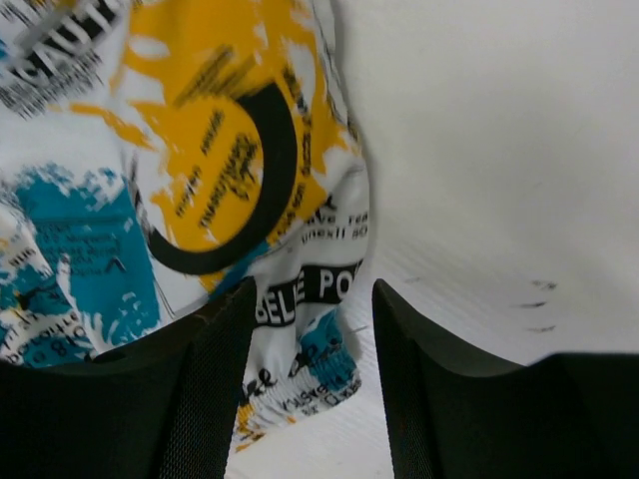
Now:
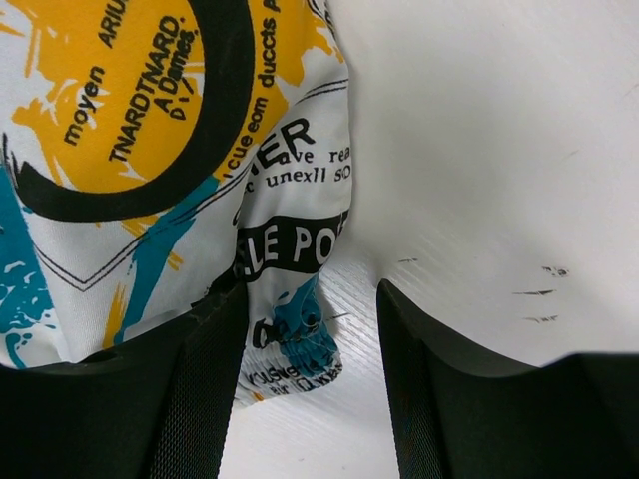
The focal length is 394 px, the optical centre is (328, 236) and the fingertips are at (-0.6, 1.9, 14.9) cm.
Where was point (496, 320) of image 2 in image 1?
[498, 332]
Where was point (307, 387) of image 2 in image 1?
[333, 402]
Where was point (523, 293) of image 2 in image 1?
[519, 306]
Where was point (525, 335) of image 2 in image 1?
[528, 345]
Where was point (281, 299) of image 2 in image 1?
[309, 326]
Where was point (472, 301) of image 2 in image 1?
[474, 315]
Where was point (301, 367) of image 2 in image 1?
[328, 383]
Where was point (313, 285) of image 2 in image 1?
[334, 314]
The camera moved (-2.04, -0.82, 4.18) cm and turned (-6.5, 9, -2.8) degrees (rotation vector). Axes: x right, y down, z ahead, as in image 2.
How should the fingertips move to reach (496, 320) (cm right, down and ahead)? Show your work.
In image 1: (498, 332)
Lens distortion: small
With the camera's turn undone = (498, 332) rotated by (6.5, -9, 2.8) degrees = (423, 288)
Parallax in x = 423 - 496 = -73 px
Pixels from centre = 423 - 328 = 95 px
Depth = (focal length * move right - pixels from centre * move ahead) / parallax = (394 * (-2.04) - 95 * 4.18) / (-73) = (-803.76 - 397.1) / (-73) = -1200.86 / (-73) = 16.5 cm
Right of the camera = (x - centre x) * depth / focal length = (496 - 328) * 16.5 / 394 = 7.0 cm
Down from the camera = (y - centre y) * depth / focal length = (320 - 236) * 16.5 / 394 = 3.5 cm
From the fingertips = (right, down, depth) - fingertips = (7.0, 3.5, 16.5) - (-0.6, 1.9, 14.9) = (7.6, 1.6, 1.6) cm
Between the fingers? no
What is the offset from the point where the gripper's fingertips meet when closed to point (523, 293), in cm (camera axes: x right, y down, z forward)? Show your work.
In image 1: (519, 306)
Lens distortion: small
With the camera's turn undone = (519, 306) rotated by (6.5, -9, 2.8) degrees = (443, 265)
Parallax in x = 443 - 523 = -80 px
Pixels from centre = 443 - 328 = 115 px
Depth = (focal length * move right - pixels from centre * move ahead) / parallax = (394 * (-2.04) - 115 * 4.18) / (-80) = (-803.76 - 480.7) / (-80) = -1284.46 / (-80) = 16.1 cm
Right of the camera = (x - centre x) * depth / focal length = (523 - 328) * 16.1 / 394 = 8.0 cm
Down from the camera = (y - centre y) * depth / focal length = (293 - 236) * 16.1 / 394 = 2.3 cm
From the fingertips = (right, down, depth) - fingertips = (8.0, 2.3, 16.1) - (-0.6, 1.9, 14.9) = (8.6, 0.4, 1.2) cm
Between the fingers? no
